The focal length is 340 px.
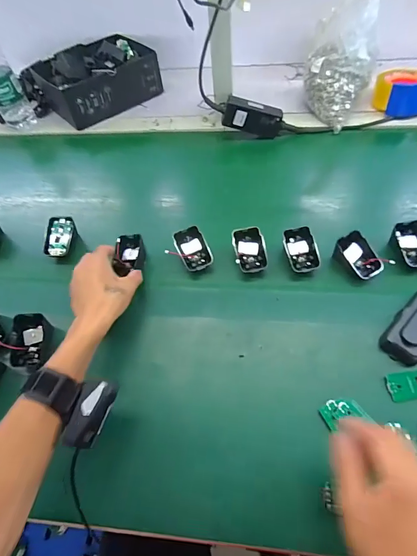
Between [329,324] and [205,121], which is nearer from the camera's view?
[329,324]

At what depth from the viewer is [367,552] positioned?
0.26 metres

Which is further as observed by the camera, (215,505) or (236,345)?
(236,345)

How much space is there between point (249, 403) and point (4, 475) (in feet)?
0.85

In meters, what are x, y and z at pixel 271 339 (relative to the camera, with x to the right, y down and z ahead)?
(0.083, 0.082, 0.447)

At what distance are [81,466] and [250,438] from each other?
18.7cm

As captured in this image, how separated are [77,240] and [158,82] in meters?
0.47

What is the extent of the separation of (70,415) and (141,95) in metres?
0.73

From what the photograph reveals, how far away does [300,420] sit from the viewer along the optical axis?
0.40 metres

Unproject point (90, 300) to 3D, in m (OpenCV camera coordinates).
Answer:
(-0.143, 0.028, 0.409)

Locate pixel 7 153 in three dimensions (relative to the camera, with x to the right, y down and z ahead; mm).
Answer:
(-487, -299, 813)

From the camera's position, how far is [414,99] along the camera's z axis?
27.00 inches

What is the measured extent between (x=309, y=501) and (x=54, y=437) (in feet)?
0.90

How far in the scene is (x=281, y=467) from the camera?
1.247 ft

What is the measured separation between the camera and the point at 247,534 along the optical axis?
1.154 ft

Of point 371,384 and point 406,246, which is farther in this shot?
point 406,246

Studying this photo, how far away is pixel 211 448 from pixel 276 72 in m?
0.85

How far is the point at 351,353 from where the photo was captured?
43.2 centimetres

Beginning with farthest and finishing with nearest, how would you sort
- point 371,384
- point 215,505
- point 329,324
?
point 329,324, point 371,384, point 215,505

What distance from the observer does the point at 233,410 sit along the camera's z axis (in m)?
0.41

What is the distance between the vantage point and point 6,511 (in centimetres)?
28.7

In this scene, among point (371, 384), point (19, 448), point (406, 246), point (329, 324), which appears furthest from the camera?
point (406, 246)

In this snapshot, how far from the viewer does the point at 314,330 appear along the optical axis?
45.1 cm
